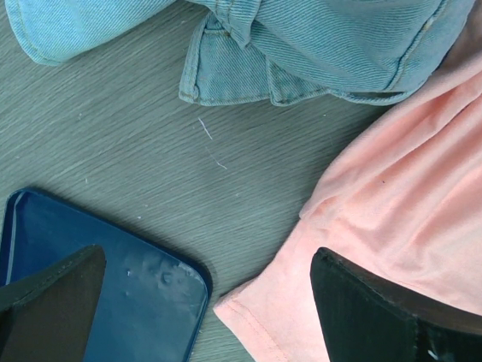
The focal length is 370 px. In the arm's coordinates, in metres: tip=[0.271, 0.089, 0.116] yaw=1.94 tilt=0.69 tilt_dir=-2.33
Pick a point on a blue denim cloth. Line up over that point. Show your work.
Blue denim cloth: at (285, 51)
Spot straight below the gripper: (260, 197)
Error right in the image ≈ 0.020 m
Error up in the image ≈ 0.082 m
Image right, in the arm's axes = (cos(yaw), sin(yaw)) = (cos(1.94), sin(1.94)) = (-0.361, 0.933)
Image up, in the arm's axes = (-sin(yaw), cos(yaw)) = (-0.933, -0.361)
Move = error right × image right + error up × image up = 0.020 × (-0.361, 0.933) + 0.082 × (-0.933, -0.361) = (-0.084, -0.011) m
Goal = tip + move = (0.271, 0.089) + (-0.084, -0.011) = (0.187, 0.078) m
Distance to move = √((-0.084)² + (-0.011)²) = 0.085 m
Lined up before moving (within 0.02 m)? 0.085 ≥ 0.02, so no
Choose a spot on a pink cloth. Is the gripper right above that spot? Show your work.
Pink cloth: at (443, 203)
Spot straight below the gripper: (260, 197)
Error right in the image ≈ 0.107 m
Error up in the image ≈ 0.006 m
Image right, in the arm's axes = (cos(yaw), sin(yaw)) = (cos(1.94), sin(1.94)) = (-0.361, 0.933)
Image up, in the arm's axes = (-sin(yaw), cos(yaw)) = (-0.933, -0.361)
Move = error right × image right + error up × image up = 0.107 × (-0.361, 0.933) + 0.006 × (-0.933, -0.361) = (-0.044, 0.098) m
Goal = tip + move = (0.271, 0.089) + (-0.044, 0.098) = (0.227, 0.187) m
Distance to move = √((-0.044)² + 0.098²) = 0.107 m
Lined up (within 0.02 m)? 0.107 ≥ 0.02, so no
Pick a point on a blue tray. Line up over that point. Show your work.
Blue tray: at (156, 286)
Spot straight below the gripper: (260, 197)
Error right in the image ≈ -0.079 m
Error up in the image ≈ -0.078 m
Image right, in the arm's axes = (cos(yaw), sin(yaw)) = (cos(1.94), sin(1.94)) = (-0.361, 0.933)
Image up, in the arm's axes = (-sin(yaw), cos(yaw)) = (-0.933, -0.361)
Move = error right × image right + error up × image up = -0.079 × (-0.361, 0.933) + (-0.078) × (-0.933, -0.361) = (0.101, -0.046) m
Goal = tip + move = (0.271, 0.089) + (0.101, -0.046) = (0.372, 0.043) m
Distance to move = √(0.101² + (-0.046)²) = 0.111 m
Lined up before moving (within 0.02 m)? 0.111 ≥ 0.02, so no
